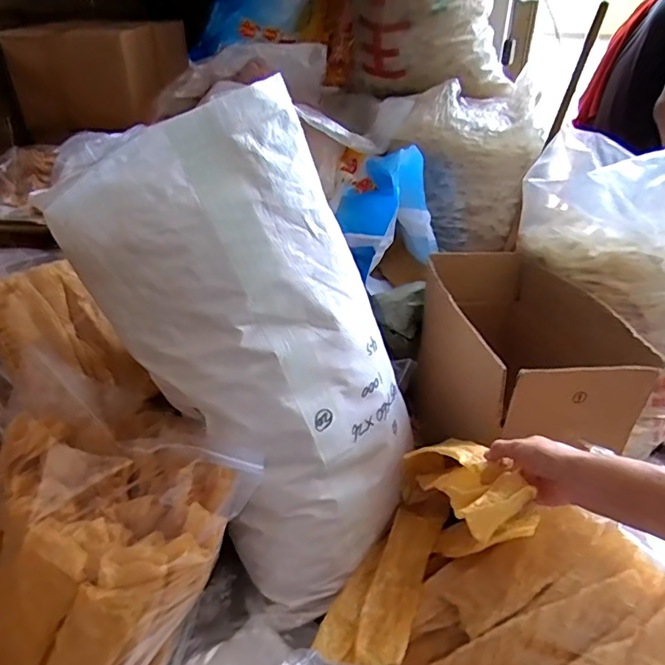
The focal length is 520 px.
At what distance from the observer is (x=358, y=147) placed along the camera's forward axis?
123.5cm

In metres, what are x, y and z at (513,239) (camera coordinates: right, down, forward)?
(0.413, -0.213, 1.194)

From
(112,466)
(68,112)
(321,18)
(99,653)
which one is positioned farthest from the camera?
(321,18)

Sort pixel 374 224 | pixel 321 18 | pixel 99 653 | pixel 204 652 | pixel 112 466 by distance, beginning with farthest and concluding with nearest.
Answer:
pixel 321 18
pixel 374 224
pixel 204 652
pixel 112 466
pixel 99 653

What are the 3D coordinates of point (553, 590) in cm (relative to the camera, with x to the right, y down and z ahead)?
(27.3, 31.9, 64.9)

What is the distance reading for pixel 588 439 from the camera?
2.464 ft

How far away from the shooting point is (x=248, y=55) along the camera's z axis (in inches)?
50.90

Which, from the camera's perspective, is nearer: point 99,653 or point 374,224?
point 99,653

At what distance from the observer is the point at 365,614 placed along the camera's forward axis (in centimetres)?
69.3

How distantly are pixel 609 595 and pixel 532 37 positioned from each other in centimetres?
191.8

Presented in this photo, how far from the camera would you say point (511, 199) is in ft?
3.760

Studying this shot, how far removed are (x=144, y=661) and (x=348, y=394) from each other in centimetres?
42.4

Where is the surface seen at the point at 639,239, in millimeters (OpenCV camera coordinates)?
(554, -167, 946)

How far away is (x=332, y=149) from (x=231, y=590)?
93.7 cm

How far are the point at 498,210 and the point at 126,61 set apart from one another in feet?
3.409

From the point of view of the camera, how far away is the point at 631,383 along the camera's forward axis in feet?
2.331

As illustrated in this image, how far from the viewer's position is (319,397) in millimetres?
657

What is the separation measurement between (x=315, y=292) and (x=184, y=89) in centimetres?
89.4

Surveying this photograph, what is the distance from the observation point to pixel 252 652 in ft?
2.421

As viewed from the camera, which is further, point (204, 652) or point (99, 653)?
point (204, 652)

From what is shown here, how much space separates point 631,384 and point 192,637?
0.715 metres

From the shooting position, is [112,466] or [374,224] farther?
[374,224]

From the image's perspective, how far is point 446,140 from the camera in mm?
1178
